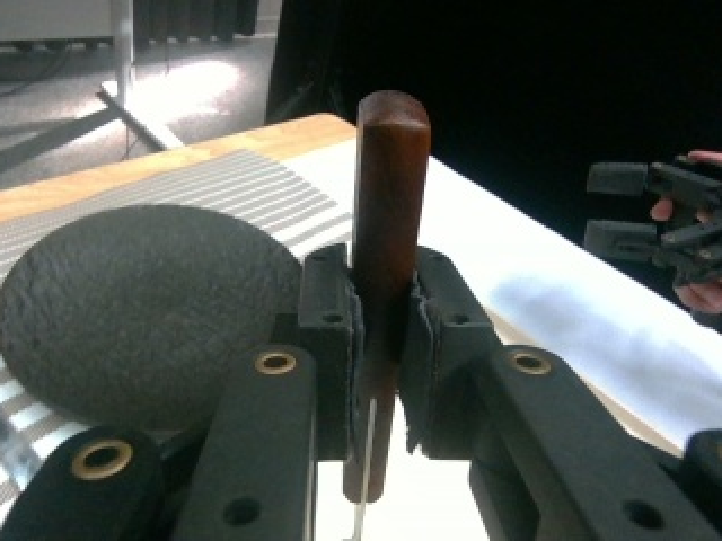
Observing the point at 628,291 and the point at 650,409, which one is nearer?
the point at 650,409

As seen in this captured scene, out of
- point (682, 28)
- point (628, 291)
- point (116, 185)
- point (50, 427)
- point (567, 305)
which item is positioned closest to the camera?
point (50, 427)

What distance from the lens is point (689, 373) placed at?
467mm

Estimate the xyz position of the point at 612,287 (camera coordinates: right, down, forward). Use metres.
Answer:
(0.266, 0.018, 0.539)

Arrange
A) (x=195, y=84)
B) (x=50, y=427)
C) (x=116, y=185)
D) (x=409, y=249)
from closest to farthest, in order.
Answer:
(x=409, y=249), (x=50, y=427), (x=116, y=185), (x=195, y=84)

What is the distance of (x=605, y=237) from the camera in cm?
33.7

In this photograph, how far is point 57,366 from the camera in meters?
0.275

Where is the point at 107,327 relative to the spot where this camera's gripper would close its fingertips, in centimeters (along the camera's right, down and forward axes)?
(-16.9, 3.0, 19.6)

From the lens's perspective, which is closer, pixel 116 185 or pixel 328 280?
pixel 328 280

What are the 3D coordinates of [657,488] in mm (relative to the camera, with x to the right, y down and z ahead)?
(29, 21, 49)

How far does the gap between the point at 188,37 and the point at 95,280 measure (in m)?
2.344

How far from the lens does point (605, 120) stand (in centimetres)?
97.9

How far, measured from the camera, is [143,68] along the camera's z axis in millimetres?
2005

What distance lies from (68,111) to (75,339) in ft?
5.481

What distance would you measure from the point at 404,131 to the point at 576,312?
18.19 inches

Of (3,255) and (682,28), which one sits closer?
(3,255)

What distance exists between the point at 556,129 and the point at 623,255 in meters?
0.811

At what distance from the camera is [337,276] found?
0.311 ft

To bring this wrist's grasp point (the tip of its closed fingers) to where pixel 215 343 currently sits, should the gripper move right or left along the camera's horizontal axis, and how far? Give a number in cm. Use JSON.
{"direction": "left", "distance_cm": 10.1}

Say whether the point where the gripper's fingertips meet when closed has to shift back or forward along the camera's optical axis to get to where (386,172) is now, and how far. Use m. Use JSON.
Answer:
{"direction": "back", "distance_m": 0.032}

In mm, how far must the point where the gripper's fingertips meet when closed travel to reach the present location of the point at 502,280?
403

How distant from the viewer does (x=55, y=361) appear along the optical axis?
10.88 inches

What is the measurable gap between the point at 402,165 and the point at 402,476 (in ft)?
0.873

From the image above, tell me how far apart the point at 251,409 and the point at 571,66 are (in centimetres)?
112.4

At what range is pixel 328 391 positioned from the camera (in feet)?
0.257

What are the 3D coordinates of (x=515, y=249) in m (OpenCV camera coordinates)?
(0.166, -0.023, 0.543)

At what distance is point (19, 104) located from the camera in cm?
156.4
